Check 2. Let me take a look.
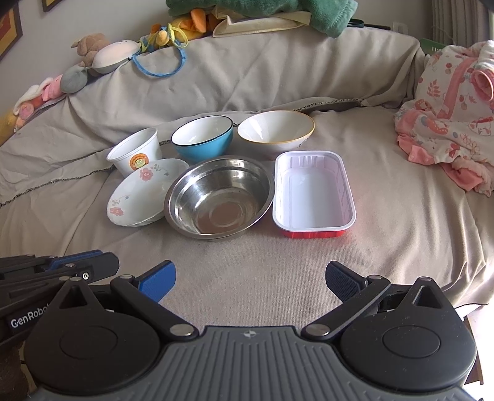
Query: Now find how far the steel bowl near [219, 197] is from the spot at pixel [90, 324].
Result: 14.4 inches
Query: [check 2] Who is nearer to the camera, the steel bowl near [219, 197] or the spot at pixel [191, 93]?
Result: the steel bowl near [219, 197]
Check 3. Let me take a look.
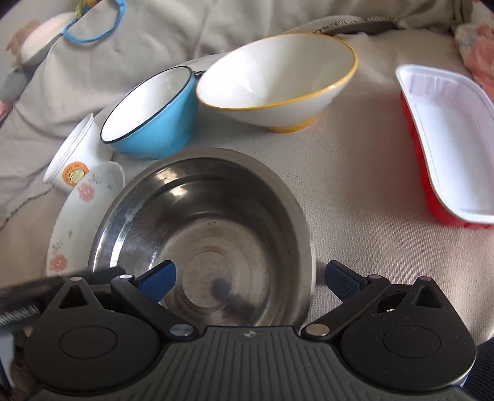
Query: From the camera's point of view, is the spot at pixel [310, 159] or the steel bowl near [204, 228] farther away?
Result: the spot at pixel [310, 159]
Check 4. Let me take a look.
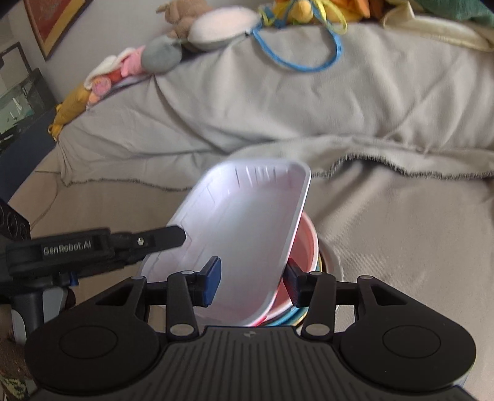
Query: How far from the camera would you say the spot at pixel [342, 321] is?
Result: 9.6 inches
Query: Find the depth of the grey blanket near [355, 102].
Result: 15.9 inches
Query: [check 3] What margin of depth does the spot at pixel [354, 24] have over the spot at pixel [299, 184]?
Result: 3.5 inches
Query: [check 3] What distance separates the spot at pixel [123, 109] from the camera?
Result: 10.8 inches
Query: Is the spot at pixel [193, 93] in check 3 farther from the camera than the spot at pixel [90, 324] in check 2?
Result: yes
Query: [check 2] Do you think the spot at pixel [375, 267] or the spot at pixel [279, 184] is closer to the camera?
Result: the spot at pixel [375, 267]
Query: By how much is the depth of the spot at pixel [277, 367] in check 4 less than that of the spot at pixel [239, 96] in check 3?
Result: 7.2 inches
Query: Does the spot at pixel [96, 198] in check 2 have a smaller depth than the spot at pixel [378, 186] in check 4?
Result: no
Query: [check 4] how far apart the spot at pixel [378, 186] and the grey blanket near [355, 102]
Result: 7.2 inches
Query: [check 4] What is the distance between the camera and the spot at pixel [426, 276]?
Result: 9.4 inches
